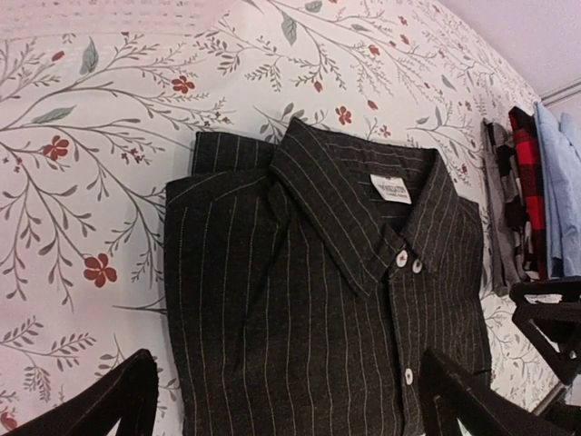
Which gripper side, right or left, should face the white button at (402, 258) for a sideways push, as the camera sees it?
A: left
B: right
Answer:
B
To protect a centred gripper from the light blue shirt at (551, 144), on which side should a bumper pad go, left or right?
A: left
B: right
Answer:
B
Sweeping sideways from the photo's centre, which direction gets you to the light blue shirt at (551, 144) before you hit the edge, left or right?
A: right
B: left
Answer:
A
